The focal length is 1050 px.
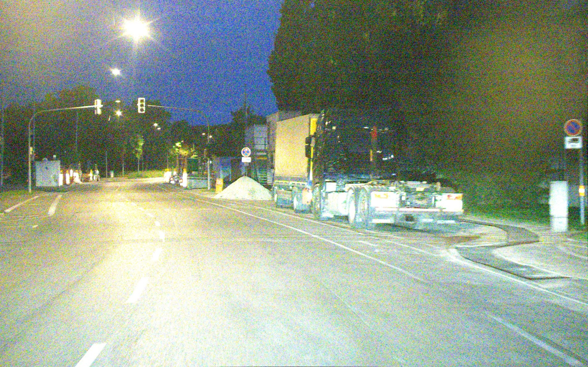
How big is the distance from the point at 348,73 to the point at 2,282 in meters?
44.3

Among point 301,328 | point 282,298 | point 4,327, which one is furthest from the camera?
point 282,298

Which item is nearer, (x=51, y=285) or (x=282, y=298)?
(x=282, y=298)

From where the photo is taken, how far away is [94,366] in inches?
337

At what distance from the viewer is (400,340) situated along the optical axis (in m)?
9.96

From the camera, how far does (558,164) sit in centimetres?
3995

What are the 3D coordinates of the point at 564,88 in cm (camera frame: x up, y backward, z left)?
(336, -3866, -1004)

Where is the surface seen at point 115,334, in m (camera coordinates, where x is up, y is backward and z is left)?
(-1.52, -10.37, 1.75)

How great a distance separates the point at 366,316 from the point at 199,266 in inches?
267

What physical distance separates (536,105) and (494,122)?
2003 millimetres

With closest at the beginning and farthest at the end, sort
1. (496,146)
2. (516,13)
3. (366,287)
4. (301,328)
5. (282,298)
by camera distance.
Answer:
(301,328), (282,298), (366,287), (496,146), (516,13)

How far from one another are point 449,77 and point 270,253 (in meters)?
30.0

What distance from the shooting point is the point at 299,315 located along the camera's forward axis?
11.5m

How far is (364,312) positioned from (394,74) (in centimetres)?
3810

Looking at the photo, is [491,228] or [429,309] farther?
[491,228]

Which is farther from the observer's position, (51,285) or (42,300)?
(51,285)

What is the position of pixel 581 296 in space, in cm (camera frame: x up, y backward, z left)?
(-152, -1366, -377)

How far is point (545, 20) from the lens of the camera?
41086mm

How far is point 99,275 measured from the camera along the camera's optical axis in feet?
55.0

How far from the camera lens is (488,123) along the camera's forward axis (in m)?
38.2

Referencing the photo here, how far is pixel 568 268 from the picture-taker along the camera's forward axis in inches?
680

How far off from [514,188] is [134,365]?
110 ft

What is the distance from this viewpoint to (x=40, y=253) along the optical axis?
22645mm
